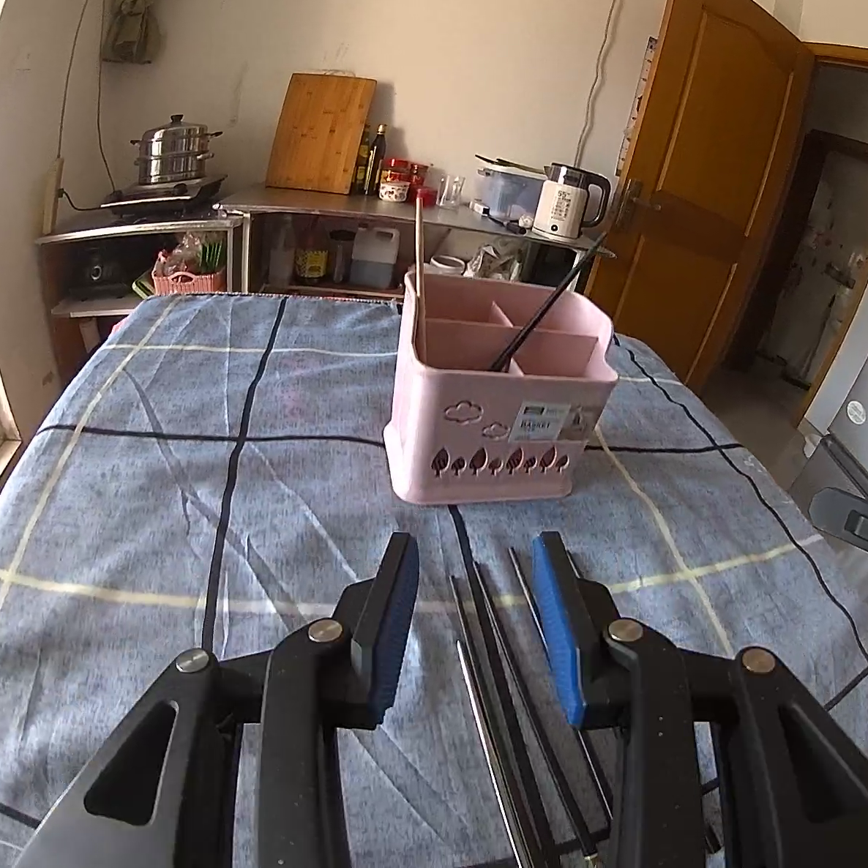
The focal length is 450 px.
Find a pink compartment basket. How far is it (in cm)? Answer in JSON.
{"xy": [466, 433], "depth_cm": 30.1}
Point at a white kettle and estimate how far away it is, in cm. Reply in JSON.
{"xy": [563, 202], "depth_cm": 120.5}
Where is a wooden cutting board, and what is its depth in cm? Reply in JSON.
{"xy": [323, 113], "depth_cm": 118.9}
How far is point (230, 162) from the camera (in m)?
1.23
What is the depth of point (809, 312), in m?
2.95
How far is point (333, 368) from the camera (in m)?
0.43
